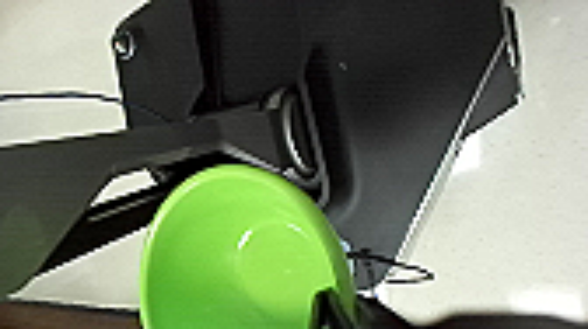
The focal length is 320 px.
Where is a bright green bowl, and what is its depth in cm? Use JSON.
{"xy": [243, 250], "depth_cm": 18.8}
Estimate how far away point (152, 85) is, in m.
0.60
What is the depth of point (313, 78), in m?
0.42
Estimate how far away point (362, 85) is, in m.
0.40
